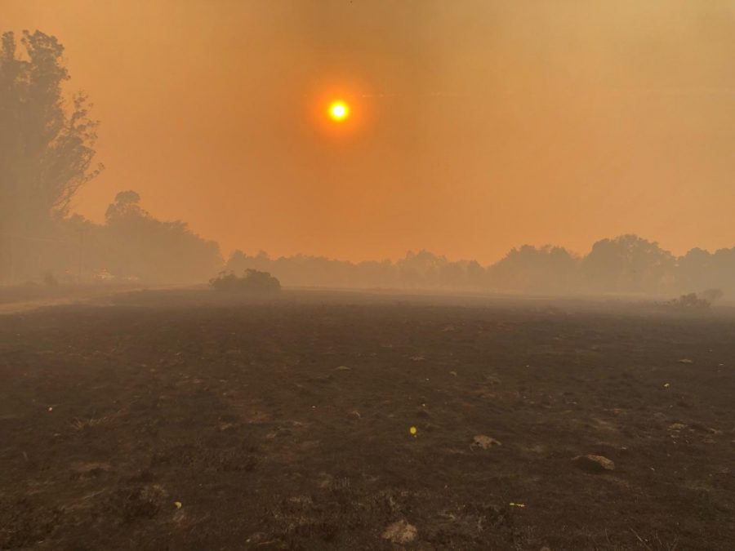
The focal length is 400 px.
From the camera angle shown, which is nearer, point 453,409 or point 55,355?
point 453,409

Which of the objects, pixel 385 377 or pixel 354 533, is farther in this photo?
pixel 385 377

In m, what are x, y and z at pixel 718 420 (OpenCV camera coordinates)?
(10.09, 4.18, 11.62)

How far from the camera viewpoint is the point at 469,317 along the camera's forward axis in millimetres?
38281

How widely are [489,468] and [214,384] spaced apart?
10824 millimetres

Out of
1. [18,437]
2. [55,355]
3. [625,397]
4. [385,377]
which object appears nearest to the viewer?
[18,437]

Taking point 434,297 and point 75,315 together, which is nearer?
point 75,315

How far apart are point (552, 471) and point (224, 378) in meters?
12.4

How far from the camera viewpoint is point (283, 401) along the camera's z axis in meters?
13.7

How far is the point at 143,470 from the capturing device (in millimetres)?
8938

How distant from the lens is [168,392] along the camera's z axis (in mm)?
14477

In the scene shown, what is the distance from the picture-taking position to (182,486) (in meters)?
8.27

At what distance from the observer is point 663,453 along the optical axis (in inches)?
377

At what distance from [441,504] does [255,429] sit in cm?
588

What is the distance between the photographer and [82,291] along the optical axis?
6444 cm

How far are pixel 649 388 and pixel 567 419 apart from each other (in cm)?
536

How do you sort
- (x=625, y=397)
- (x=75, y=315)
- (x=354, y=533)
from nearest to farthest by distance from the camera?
(x=354, y=533) → (x=625, y=397) → (x=75, y=315)

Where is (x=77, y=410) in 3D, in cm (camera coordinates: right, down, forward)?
(-907, 421, 1263)

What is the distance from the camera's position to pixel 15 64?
79000 millimetres

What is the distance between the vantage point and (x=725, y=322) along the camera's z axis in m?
39.5

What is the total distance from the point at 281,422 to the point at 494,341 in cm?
1631

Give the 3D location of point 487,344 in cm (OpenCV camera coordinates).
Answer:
(703, 403, 2377)

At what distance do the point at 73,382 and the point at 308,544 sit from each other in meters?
13.7
